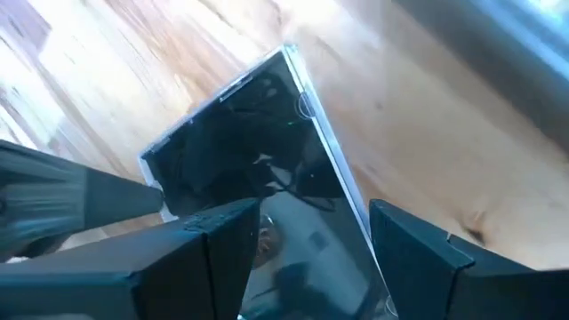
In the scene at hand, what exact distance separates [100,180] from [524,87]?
0.604 feet

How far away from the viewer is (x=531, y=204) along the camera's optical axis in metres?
0.123

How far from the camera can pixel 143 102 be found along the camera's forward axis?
208mm

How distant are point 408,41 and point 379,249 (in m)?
0.102

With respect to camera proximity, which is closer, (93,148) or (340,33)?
(340,33)

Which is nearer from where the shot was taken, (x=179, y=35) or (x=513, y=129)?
(x=513, y=129)

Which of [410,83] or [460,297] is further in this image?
[410,83]

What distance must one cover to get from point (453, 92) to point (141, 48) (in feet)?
0.662

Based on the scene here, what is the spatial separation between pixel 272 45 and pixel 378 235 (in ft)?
0.399

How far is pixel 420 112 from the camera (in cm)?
13.8

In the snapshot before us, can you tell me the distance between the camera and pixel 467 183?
0.434ft

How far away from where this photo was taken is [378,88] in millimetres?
145

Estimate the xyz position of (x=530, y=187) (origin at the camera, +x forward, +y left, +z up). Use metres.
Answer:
(0.123, -0.105, -0.011)

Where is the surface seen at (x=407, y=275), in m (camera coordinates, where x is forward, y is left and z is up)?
(0.078, -0.033, -0.031)

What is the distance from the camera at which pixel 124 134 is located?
0.711 feet

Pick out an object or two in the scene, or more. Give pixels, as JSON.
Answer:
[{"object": "jewel case", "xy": [258, 152]}]

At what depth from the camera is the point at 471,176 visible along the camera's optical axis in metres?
0.131

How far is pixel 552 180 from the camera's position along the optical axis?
4.72 inches
